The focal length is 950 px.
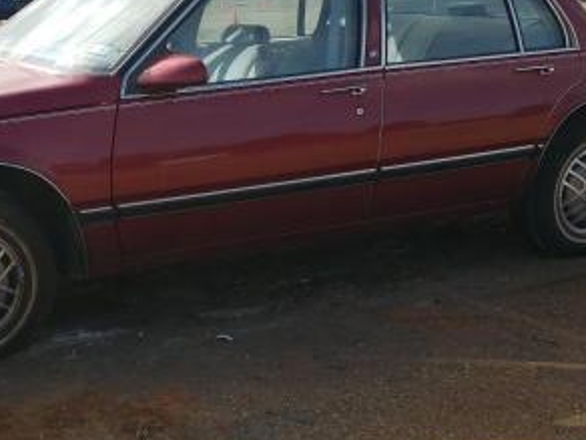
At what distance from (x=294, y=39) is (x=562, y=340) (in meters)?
1.71

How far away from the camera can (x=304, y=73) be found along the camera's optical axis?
4.17m

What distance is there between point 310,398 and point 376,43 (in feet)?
5.61

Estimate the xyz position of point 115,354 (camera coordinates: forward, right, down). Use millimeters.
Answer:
(3800, -715, 545)

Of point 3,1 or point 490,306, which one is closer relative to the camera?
point 490,306

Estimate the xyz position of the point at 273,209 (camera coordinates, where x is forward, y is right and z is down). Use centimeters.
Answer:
(412, -8, -4)

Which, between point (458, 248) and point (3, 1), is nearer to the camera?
point (458, 248)

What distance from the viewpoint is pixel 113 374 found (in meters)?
3.61

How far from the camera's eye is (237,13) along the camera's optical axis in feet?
13.7

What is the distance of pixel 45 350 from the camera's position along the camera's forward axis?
380cm

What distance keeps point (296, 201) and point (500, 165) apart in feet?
3.87

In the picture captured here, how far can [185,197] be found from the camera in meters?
3.86

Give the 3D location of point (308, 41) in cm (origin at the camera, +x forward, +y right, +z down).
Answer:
(429, 6, -79)

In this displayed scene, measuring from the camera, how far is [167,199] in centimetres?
382

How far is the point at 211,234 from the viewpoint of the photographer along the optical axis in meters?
4.01

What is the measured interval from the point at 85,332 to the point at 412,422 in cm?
147

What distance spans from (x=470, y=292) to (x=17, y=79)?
235 centimetres

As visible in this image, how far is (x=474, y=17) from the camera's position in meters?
4.81

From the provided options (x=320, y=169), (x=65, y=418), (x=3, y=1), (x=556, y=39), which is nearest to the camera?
(x=65, y=418)

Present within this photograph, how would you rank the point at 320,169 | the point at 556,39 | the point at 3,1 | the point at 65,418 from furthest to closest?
the point at 3,1 > the point at 556,39 > the point at 320,169 > the point at 65,418

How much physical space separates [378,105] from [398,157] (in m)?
0.26

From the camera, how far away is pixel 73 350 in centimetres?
382

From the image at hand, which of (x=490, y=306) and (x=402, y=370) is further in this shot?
(x=490, y=306)
